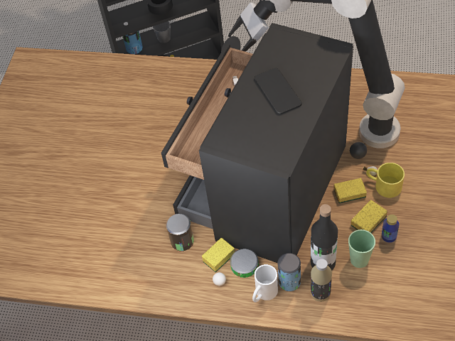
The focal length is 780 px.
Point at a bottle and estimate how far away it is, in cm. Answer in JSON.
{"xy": [390, 229], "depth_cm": 232.6}
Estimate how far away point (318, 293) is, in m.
2.25
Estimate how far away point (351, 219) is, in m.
2.41
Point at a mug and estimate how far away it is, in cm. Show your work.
Location: (388, 179)
Edge pixels: (382, 164), (393, 197)
Size in pixels = √((393 − 382)² + (197 − 164)²) = 35 px
Physical size ≈ 11.0 cm
Distance from the camera = focal length × physical size ÷ size in pixels = 780 × 11.0 ÷ 35 = 245.1 cm
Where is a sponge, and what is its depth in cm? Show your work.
Location: (350, 190)
Edge pixels: (335, 193), (364, 187)
Size in pixels = √((364 − 335)² + (193 − 187)²) = 30 px
Physical size ≈ 9.5 cm
Distance from the camera = focal length × physical size ÷ size in pixels = 780 × 9.5 ÷ 30 = 247.0 cm
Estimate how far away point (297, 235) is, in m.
2.30
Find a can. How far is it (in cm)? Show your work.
Location: (180, 232)
Edge pixels: (169, 235), (191, 229)
Size in pixels = √((191 − 169)² + (235 − 229)²) = 23 px
Physical size ≈ 7.0 cm
Distance from the camera = focal length × physical size ÷ size in pixels = 780 × 7.0 ÷ 23 = 237.4 cm
